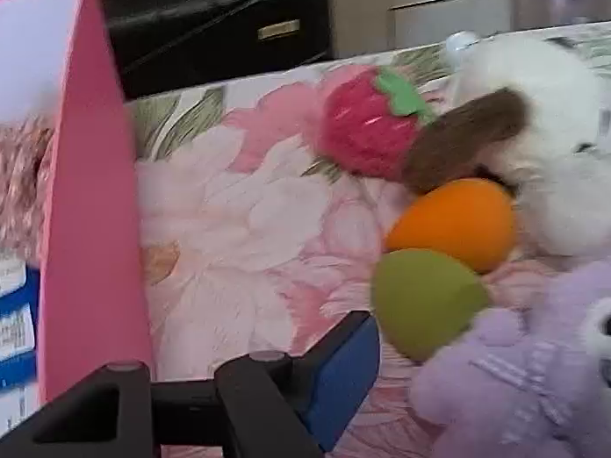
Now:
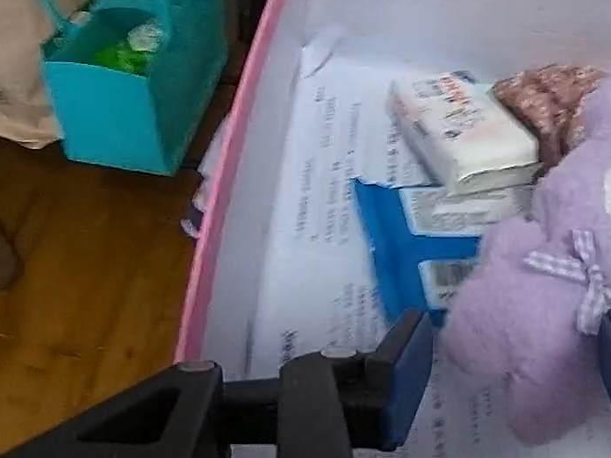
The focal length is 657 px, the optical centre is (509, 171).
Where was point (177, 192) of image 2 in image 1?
hidden
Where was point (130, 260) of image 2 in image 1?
out of view
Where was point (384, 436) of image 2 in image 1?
on the gripper
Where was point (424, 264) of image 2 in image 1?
out of view
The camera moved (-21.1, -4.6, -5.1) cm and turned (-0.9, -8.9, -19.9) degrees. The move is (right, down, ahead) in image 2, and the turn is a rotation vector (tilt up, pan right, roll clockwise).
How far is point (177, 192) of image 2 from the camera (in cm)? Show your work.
In image 1: hidden, so can't triangulate
Depth ~ 102.2 cm
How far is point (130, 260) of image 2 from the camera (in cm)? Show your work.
In image 1: out of view, so can't triangulate
Depth ~ 91.7 cm
